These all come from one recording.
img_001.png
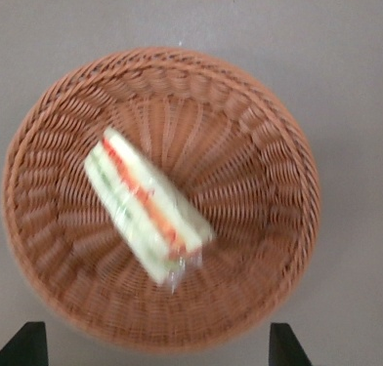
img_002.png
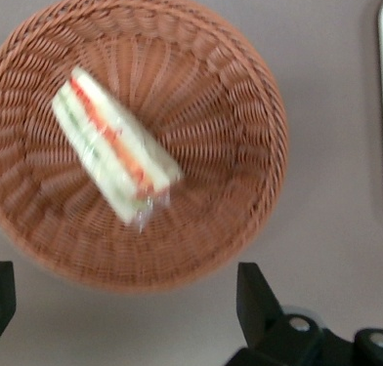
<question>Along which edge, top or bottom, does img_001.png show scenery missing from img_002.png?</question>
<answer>top</answer>
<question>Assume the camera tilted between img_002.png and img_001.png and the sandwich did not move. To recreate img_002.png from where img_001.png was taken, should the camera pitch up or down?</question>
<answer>down</answer>
